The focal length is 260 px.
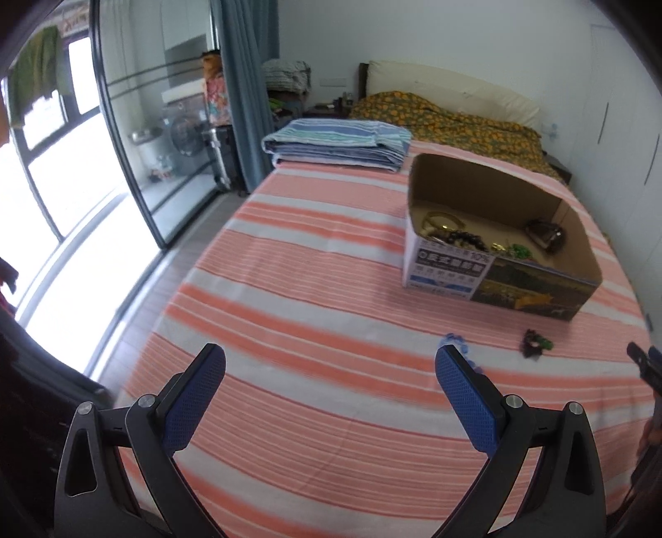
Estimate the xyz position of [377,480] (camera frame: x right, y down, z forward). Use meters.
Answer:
(0.041, 0.172, 0.160)

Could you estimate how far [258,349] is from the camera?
247 mm

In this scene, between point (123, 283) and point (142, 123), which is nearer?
point (123, 283)

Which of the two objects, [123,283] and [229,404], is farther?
[123,283]

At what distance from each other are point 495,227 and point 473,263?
8.09 inches

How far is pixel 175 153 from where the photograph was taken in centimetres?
204.5

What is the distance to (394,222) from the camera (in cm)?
37.9

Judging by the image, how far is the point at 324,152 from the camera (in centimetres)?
50.5

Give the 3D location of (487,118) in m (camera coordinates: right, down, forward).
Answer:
(1.392, -1.362, 1.608)

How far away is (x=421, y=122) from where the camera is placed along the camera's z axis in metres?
1.626

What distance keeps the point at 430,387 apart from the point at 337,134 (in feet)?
1.807

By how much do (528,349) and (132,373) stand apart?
465 mm

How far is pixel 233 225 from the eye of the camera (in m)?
0.381

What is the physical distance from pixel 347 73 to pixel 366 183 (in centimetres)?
221.1

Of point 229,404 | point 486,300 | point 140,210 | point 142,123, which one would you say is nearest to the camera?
point 229,404

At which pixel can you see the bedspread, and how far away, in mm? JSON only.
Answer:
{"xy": [315, 289], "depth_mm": 298}

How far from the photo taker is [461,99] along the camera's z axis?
62.69 inches

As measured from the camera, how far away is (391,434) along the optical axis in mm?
188
